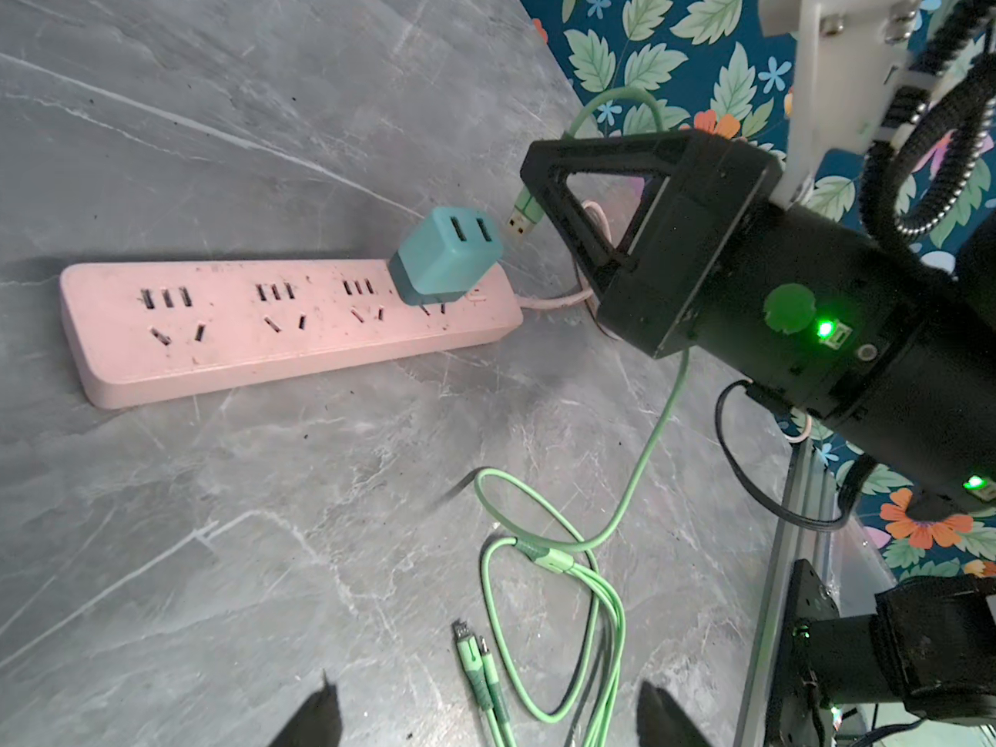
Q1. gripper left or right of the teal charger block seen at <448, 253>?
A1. right

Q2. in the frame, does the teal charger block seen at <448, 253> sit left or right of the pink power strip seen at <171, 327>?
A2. right

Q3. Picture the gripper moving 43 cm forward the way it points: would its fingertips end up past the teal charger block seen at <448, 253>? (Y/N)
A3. Y

